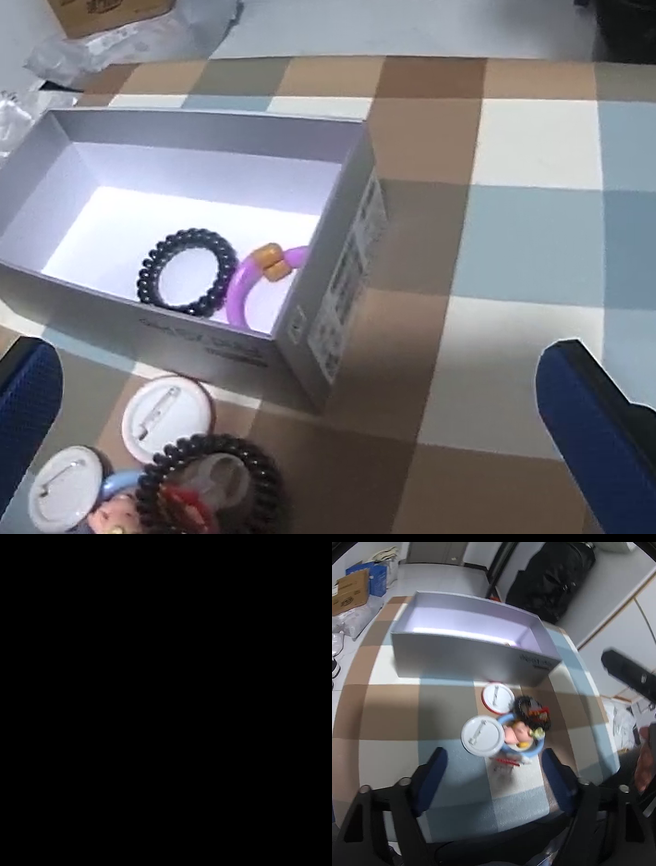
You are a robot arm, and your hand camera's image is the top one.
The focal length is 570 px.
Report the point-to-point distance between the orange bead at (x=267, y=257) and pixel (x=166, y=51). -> 0.933 m
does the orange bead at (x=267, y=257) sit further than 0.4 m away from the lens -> No
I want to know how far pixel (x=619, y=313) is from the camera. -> 0.204 m
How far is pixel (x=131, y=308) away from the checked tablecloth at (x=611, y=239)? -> 0.192 m
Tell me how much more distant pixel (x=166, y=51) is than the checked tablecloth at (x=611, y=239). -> 0.805 m
